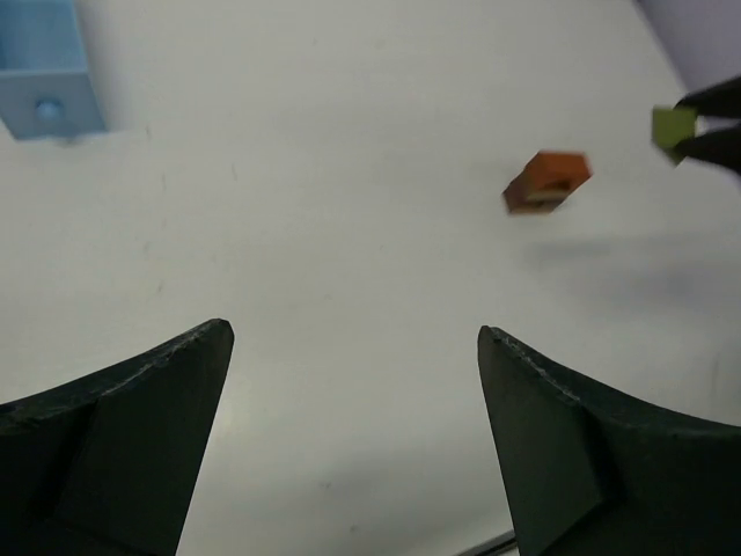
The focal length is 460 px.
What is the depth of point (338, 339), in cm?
41.1
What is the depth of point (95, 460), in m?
0.078
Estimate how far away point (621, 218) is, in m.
0.576
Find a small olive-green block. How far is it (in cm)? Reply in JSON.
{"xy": [673, 126], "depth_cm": 30.3}
